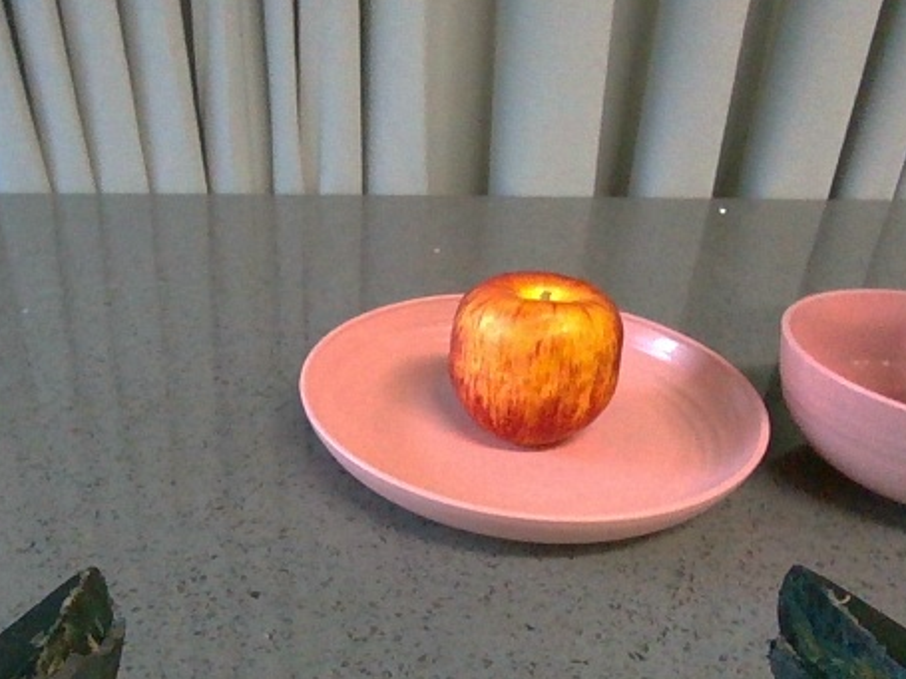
Distance from the jaw tips to the round red-and-yellow apple along the approach axis? Answer: 7.4 inches
Distance of the bowl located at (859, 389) from the gripper fingertips? Answer: 9.0 inches
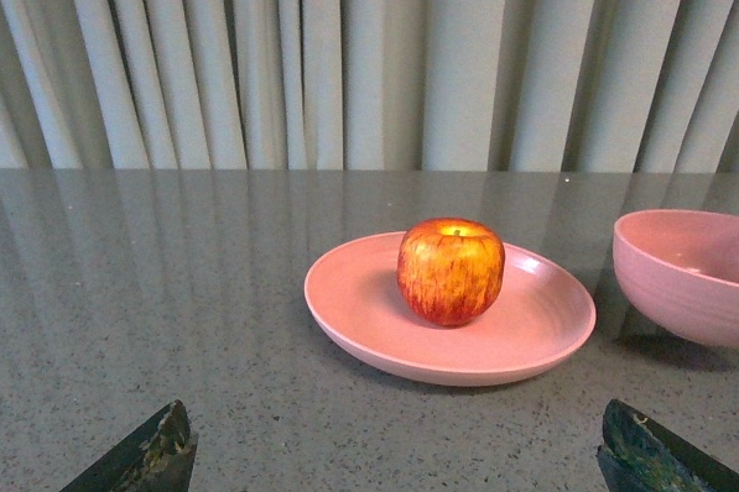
Distance from the jaw tips to the plate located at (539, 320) along the approach axis? Answer: 8.0 inches
Distance of the round red-and-yellow apple from the gripper fingertips? Answer: 8.0 inches
